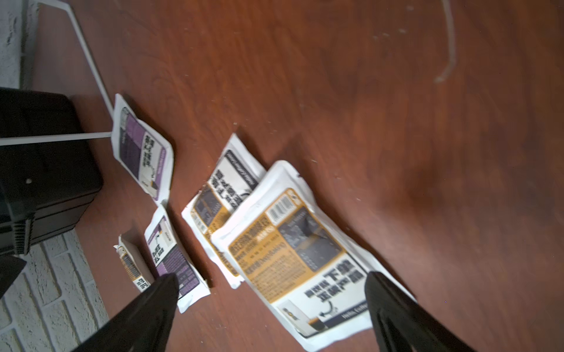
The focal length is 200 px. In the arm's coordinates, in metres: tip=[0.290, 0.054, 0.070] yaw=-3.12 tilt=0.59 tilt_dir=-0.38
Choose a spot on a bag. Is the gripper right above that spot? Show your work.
Bag: pixel (304, 267)
Spot straight below the gripper: (309, 238)
Gap right in the image ≈ -0.002 m
Gap up in the image ≈ -0.023 m
Image right, in the arm's axes = (cos(yaw), sin(yaw)) = (cos(-3.12), sin(-3.12)) = (-1.000, -0.022)
Image up, in the arm's axes = (-sin(yaw), cos(yaw)) = (0.022, -1.000)
Move = gap right · image right + gap up · image up = -0.002 · (-1.000, -0.022) + (-0.023) · (0.022, -1.000) = (0.001, 0.023) m
Goal = tip + move = (0.290, 0.054) + (0.001, 0.023) = (0.291, 0.077) m
Length of the move = √(0.001² + 0.023²) = 0.023 m
Lined up (within 0.02 m)? 0.023 ≥ 0.02, so no
